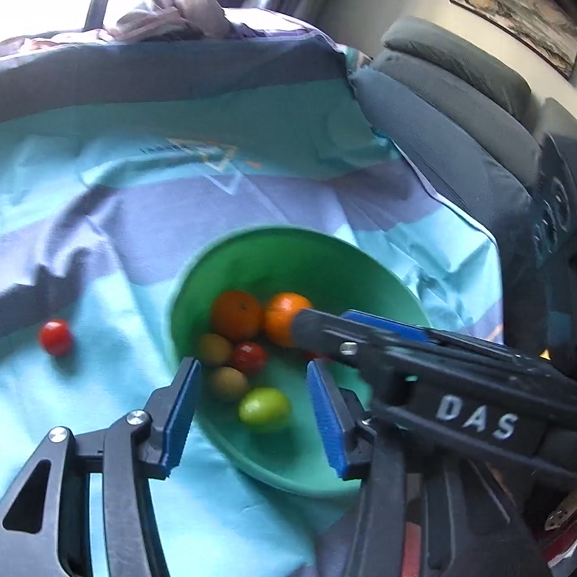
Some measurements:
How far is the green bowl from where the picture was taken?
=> 0.244 metres
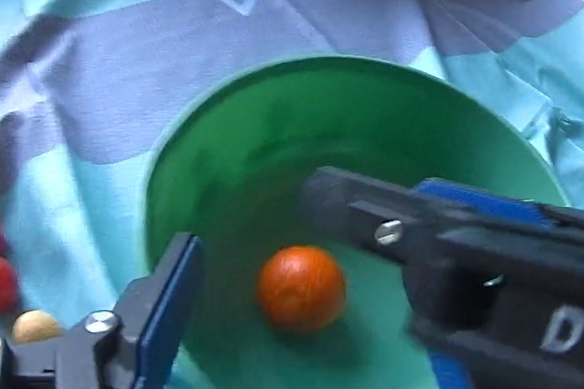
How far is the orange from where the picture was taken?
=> 0.167 metres
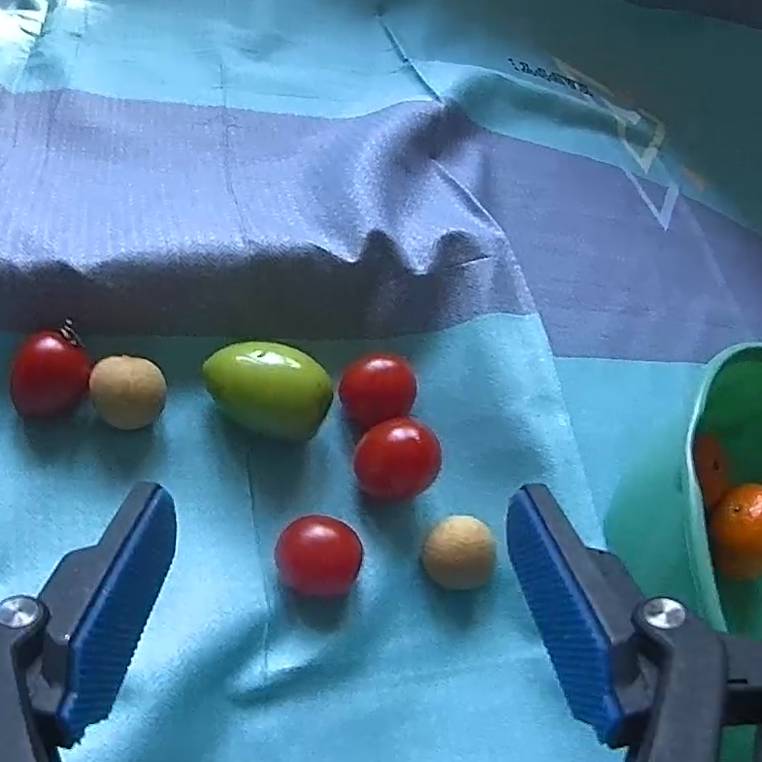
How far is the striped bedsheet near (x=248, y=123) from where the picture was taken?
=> 0.296 metres
